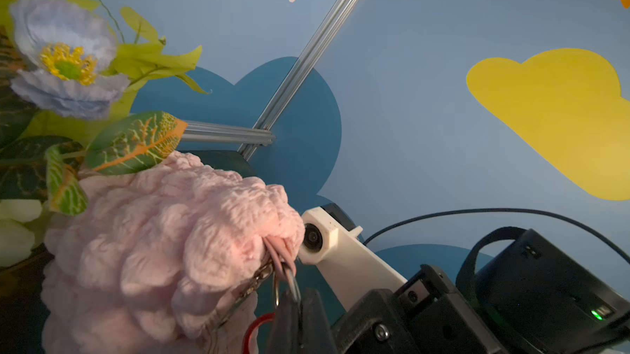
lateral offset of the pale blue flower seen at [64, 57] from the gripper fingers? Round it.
Left: 12 cm
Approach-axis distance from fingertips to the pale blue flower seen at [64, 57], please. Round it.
6 cm
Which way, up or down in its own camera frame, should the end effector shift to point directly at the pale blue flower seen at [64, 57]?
Up
